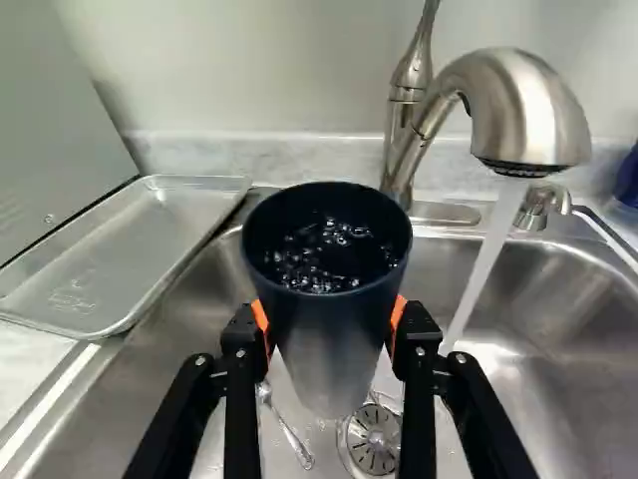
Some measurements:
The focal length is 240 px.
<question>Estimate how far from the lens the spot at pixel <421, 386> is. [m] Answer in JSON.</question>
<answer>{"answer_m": 0.105}</answer>
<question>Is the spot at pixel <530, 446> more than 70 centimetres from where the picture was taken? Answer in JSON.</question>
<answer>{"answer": false}</answer>
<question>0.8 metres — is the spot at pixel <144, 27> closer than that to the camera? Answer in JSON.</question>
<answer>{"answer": true}</answer>
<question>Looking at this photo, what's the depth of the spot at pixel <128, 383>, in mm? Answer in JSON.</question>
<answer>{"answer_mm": 243}</answer>
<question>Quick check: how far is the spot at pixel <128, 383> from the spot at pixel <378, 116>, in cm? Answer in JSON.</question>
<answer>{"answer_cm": 48.5}</answer>
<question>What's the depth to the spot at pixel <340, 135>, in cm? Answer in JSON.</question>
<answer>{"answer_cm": 40.7}</answer>
